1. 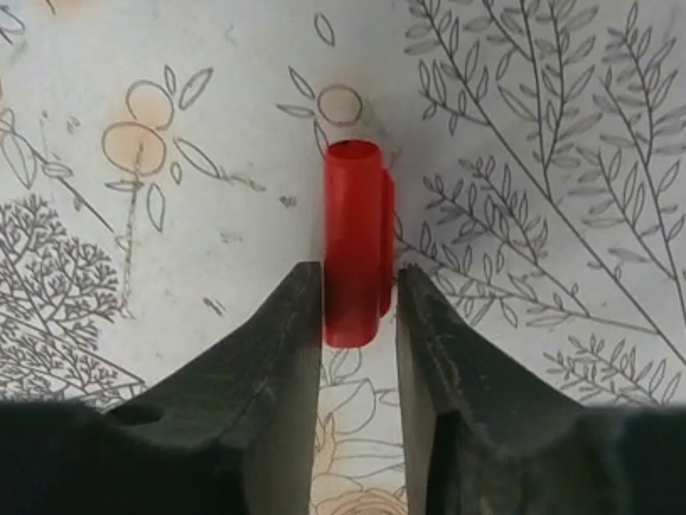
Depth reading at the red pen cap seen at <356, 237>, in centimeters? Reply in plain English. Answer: The distance from the camera to the red pen cap seen at <356, 237> is 13.9 centimeters.
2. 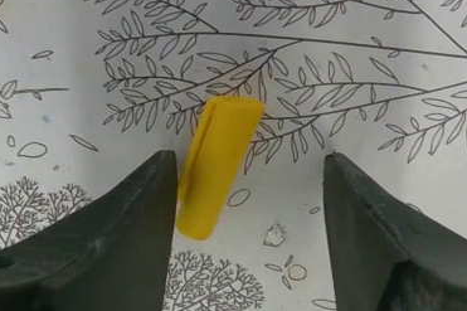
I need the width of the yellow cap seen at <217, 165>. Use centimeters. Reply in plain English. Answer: To grasp the yellow cap seen at <217, 165>, the gripper must open about 1.4 centimeters.
